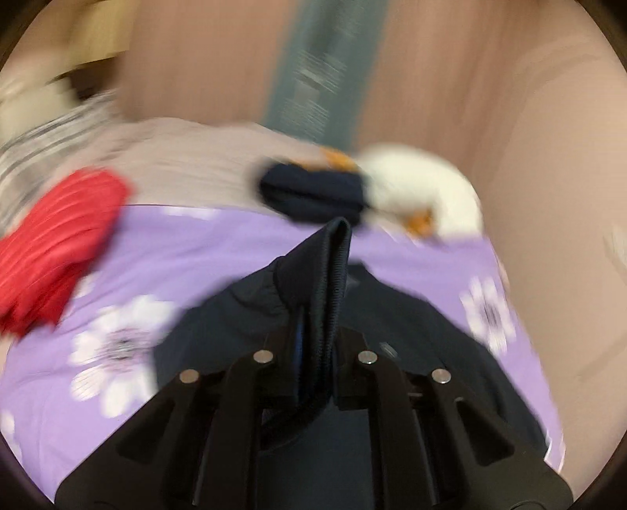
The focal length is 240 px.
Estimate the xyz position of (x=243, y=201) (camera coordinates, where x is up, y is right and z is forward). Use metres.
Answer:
(0.127, -0.183, 0.601)

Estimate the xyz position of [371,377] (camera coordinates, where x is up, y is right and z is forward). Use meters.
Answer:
(-0.042, 0.019, 0.071)

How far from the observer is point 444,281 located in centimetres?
65.4

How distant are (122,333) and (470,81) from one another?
1693mm

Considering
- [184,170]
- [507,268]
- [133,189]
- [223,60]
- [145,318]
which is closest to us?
[145,318]

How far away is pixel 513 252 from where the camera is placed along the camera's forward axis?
1.005 meters

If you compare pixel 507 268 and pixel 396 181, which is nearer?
pixel 396 181

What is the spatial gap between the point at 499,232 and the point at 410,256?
0.962m

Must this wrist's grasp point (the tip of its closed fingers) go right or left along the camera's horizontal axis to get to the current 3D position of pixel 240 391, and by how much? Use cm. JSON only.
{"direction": "left", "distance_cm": 2.2}

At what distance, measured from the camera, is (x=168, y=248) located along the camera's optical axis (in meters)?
0.496

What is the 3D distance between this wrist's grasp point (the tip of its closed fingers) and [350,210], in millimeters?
465

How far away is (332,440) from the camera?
0.622 feet

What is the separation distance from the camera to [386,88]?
94.6cm

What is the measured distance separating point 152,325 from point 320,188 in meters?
0.474

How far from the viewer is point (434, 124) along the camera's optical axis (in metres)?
1.064

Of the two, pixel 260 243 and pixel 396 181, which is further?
pixel 396 181

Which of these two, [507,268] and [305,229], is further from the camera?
[507,268]

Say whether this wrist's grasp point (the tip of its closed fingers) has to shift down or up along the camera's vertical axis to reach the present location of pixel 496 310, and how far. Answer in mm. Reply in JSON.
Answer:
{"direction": "down", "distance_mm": 163}

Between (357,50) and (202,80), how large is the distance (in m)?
0.750

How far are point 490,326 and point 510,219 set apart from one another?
0.865m

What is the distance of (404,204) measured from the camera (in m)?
0.687

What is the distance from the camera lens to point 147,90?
827 millimetres

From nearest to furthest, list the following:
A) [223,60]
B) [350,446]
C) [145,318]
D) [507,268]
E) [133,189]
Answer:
[350,446], [145,318], [133,189], [223,60], [507,268]

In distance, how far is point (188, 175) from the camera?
646mm

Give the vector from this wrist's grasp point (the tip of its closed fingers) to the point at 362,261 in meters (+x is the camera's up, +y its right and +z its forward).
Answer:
(0.006, 0.124, 0.484)

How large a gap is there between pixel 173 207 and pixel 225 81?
2.578 feet

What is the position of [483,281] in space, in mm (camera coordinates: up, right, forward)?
(-107, 577, 674)
